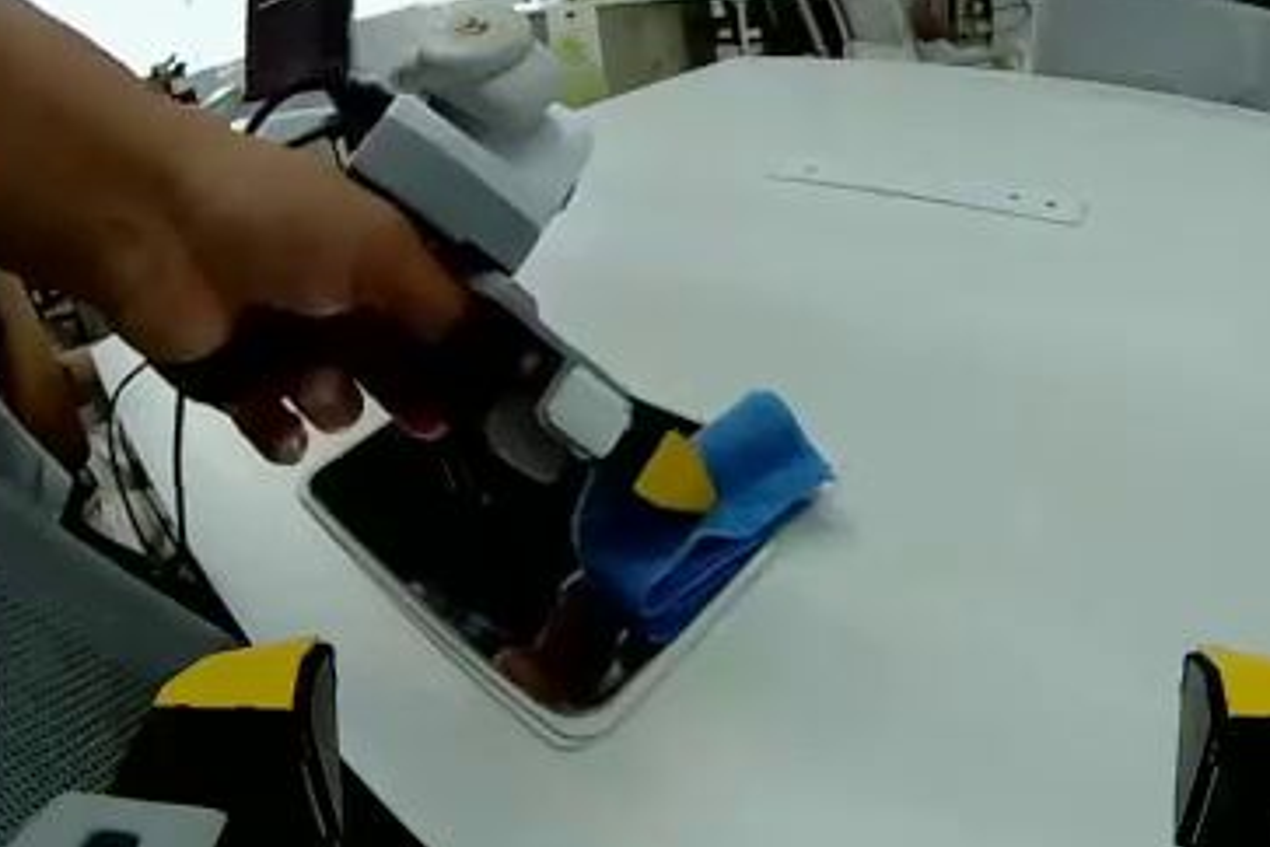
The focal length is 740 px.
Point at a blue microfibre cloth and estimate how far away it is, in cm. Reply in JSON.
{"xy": [659, 561], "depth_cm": 26.8}
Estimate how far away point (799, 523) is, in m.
0.30
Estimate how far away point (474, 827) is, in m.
0.18
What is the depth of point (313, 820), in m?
0.06
